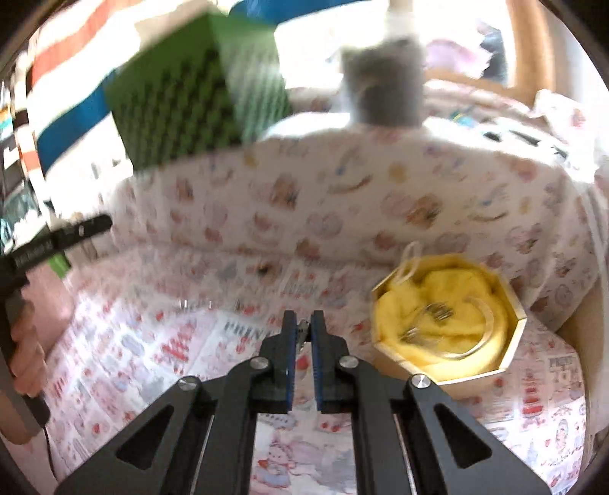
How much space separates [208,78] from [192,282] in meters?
0.227

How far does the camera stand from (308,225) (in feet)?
0.775

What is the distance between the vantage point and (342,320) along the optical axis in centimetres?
20.3

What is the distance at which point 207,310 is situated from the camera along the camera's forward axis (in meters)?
0.231

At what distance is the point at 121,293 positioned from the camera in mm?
266

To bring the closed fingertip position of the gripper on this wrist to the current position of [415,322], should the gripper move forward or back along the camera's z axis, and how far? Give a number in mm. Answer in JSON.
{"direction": "forward", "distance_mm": 41}

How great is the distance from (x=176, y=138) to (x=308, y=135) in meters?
0.125

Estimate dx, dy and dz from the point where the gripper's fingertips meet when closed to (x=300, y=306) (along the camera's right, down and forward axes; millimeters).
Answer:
(-3, 11, 91)

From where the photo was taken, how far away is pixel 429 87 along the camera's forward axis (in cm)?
18.6

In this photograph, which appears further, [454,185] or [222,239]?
[222,239]

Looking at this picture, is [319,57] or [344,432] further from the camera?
[319,57]

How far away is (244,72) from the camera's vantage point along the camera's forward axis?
0.148 m

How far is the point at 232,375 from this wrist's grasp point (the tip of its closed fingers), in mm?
66

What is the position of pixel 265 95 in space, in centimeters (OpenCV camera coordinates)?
(-3.6, -15.9, 18.8)

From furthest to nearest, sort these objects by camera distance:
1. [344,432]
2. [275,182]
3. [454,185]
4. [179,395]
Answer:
[275,182] → [454,185] → [344,432] → [179,395]

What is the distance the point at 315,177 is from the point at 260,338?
15.1cm

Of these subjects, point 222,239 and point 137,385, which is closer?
point 137,385

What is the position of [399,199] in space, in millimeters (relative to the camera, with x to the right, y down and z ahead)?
(84, -50, 186)

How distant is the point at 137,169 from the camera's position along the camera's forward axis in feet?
0.712

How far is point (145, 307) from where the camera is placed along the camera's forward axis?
239 millimetres

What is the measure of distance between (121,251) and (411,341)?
534 millimetres

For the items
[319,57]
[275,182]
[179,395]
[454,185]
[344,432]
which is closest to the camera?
[179,395]

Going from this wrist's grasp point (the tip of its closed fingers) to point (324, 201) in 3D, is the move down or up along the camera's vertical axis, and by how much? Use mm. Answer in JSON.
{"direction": "up", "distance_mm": 88}

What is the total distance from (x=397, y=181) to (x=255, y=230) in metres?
0.163

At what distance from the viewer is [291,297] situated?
0.231 m

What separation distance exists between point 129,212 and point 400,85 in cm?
42.2

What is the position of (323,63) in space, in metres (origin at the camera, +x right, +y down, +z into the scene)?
(0.029, -0.271, 0.242)
